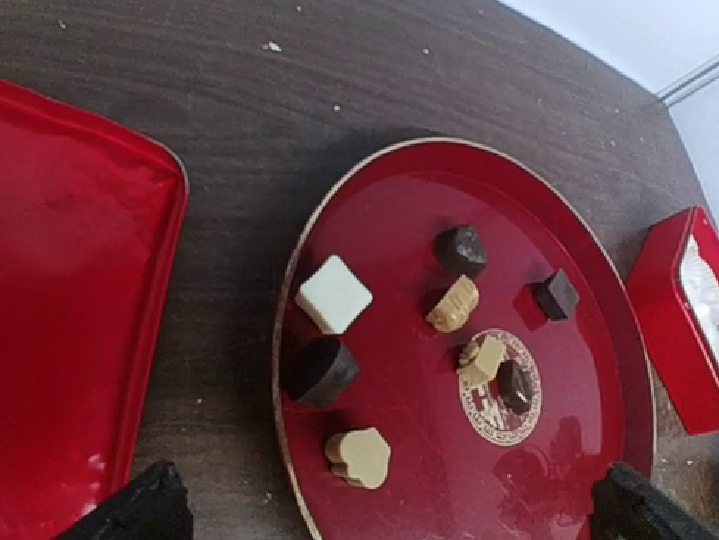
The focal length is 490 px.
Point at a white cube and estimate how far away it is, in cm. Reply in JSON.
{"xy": [334, 295], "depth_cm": 21.8}
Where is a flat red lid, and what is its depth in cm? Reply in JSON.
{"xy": [21, 315], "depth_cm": 15.2}
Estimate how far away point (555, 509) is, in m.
0.266
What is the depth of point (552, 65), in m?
0.509
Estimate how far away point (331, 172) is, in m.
0.270
